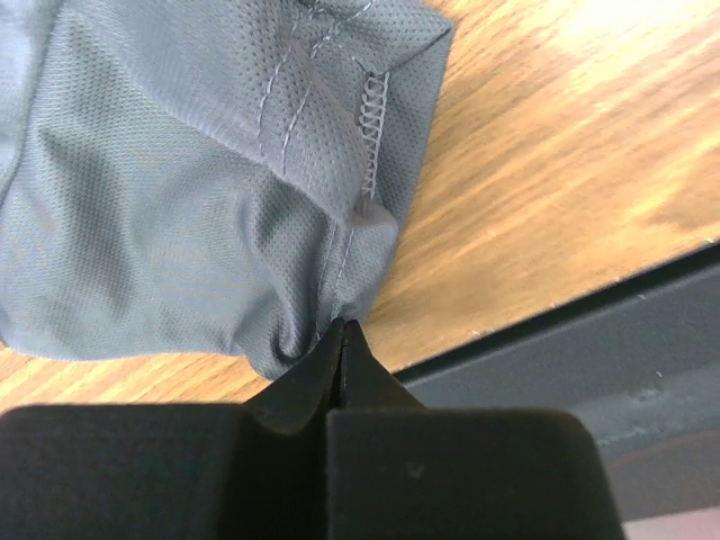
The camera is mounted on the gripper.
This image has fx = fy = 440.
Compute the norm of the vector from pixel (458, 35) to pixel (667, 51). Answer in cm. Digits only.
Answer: 4.6
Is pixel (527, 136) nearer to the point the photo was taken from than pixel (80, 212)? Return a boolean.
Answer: True
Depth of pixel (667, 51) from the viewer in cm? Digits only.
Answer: 9.7
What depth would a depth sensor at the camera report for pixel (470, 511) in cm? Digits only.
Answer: 2.9
